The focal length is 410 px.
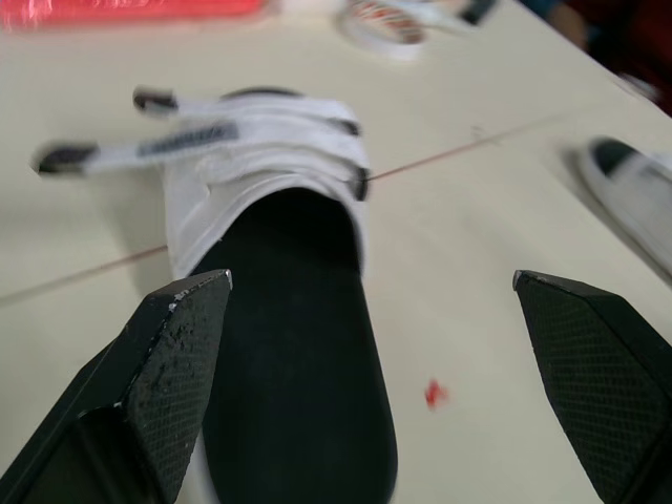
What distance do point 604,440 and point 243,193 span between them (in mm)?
137

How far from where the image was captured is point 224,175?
168 millimetres

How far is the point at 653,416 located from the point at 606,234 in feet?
1.13

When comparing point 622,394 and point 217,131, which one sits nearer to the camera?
point 622,394

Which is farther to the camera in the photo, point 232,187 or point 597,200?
point 597,200

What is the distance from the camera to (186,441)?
0.07 metres

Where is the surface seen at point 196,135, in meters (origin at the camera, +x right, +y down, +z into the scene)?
(-0.060, -0.050, 0.176)

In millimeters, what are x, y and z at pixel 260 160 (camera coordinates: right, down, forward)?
(-31, -37, 167)

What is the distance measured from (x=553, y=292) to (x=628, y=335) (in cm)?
2.0

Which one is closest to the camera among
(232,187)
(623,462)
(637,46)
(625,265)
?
(623,462)

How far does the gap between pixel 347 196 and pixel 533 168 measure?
0.874 ft

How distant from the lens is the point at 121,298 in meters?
0.20

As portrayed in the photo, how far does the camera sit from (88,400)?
0.183 ft

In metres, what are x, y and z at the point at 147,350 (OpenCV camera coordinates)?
(-0.029, 0.015, 0.062)

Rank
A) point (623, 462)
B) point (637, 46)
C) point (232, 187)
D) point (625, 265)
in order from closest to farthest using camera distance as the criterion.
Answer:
point (623, 462)
point (232, 187)
point (625, 265)
point (637, 46)

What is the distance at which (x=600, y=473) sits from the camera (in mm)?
69

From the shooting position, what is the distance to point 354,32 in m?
0.42

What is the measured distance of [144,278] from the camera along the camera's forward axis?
0.669 feet

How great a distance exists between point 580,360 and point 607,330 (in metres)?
0.01

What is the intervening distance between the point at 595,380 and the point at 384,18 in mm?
475

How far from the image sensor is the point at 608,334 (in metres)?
0.07

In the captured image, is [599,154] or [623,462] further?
[599,154]

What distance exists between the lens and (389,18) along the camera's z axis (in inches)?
17.93
